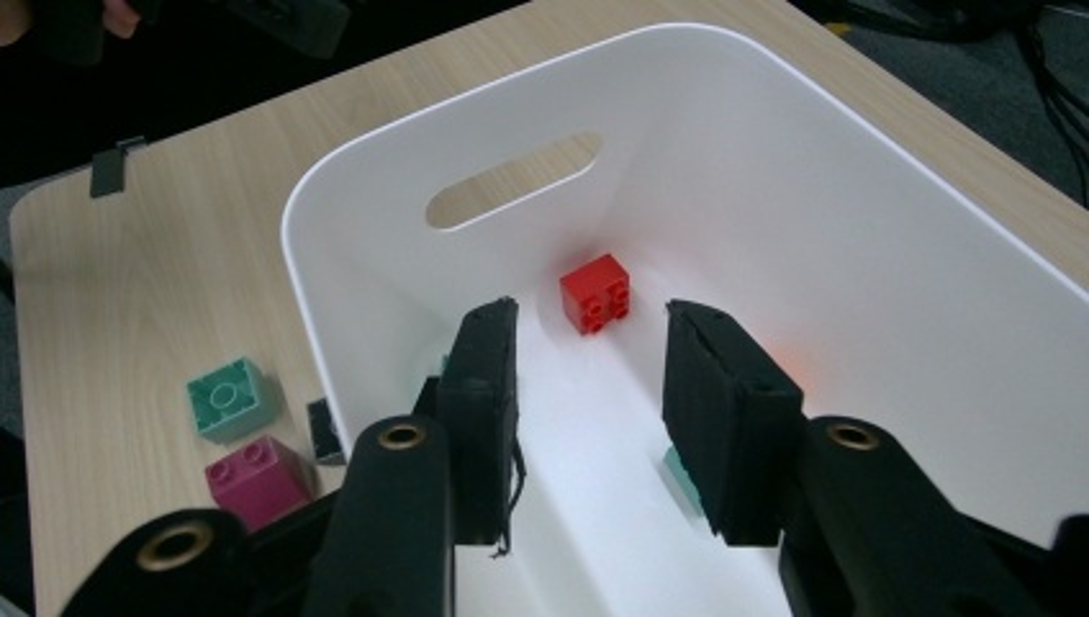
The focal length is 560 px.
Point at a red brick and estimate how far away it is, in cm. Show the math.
Location: (594, 294)
Edges: (567, 310), (629, 279)
Size in the image = √((629 − 567)² + (310 − 279)²) = 69 px
Physical size ≈ 3.6 cm
Depth = focal length × physical size ÷ size in the image = 560 × 3.6 ÷ 69 = 29.2 cm
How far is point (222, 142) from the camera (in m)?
0.407
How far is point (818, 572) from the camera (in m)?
0.067
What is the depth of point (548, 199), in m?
0.257
